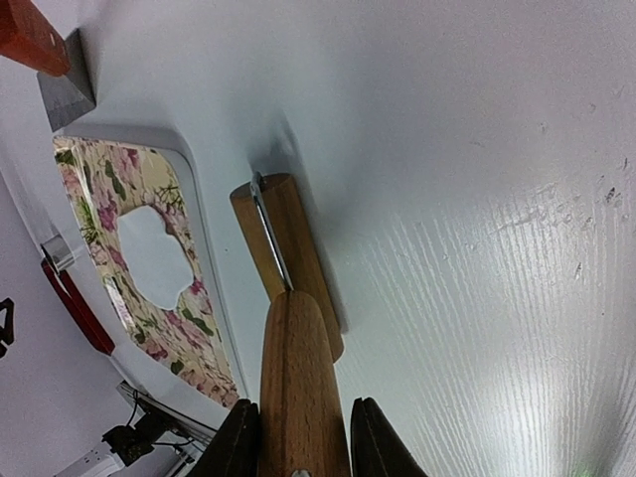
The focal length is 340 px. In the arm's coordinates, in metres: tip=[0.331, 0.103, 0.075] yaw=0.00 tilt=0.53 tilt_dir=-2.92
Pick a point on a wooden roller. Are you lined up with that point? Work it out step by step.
Wooden roller: at (288, 249)
Where the gripper would land: (325, 399)
Offset right in the picture: about -0.047 m
Offset up in the picture: about 0.008 m
Picture right, in the arm's axes = (cos(yaw), sin(yaw)) = (cos(0.00), sin(0.00)) = (1.000, 0.000)
Picture up, in the arm's axes = (-sin(yaw), cos(yaw)) = (0.000, 1.000)
Move = offset right * picture right + offset up * picture up = -0.047 * (1.000, 0.000) + 0.008 * (0.000, 1.000) = (-0.047, 0.008) m
Target = tip + move = (0.331, 0.103) + (-0.047, 0.008) = (0.284, 0.111) m
Distance to move = sqrt((-0.047)^2 + 0.008^2) = 0.048 m
Lined up (within 0.02 m)? 0.048 >= 0.02, so no
